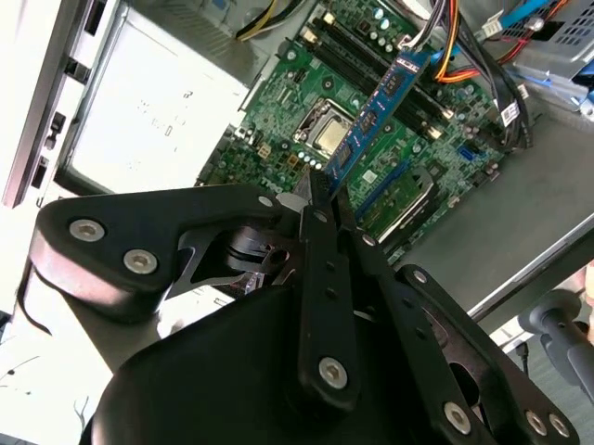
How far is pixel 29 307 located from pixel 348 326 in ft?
0.230

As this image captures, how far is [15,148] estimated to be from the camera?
8.97 inches

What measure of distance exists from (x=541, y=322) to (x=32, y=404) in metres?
2.165

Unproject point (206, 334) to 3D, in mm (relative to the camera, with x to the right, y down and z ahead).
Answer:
(-17, 22, 70)

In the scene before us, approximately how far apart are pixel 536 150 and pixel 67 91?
0.390 m

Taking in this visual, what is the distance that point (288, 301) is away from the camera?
88 millimetres

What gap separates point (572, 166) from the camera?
0.308 metres

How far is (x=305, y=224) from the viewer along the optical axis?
11.5 centimetres

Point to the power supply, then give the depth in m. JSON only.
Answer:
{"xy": [149, 121], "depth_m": 0.229}

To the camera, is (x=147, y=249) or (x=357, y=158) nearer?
(x=147, y=249)

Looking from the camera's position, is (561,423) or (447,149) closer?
(561,423)

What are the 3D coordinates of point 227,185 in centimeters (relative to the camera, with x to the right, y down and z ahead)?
(-2.1, -1.1, 11.6)

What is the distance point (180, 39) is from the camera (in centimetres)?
20.6

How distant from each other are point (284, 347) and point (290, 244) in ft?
0.148

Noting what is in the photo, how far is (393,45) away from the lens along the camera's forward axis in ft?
1.064

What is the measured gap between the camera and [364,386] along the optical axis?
7.5cm

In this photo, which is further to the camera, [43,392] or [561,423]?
[43,392]

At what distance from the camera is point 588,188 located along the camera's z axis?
28.5 centimetres
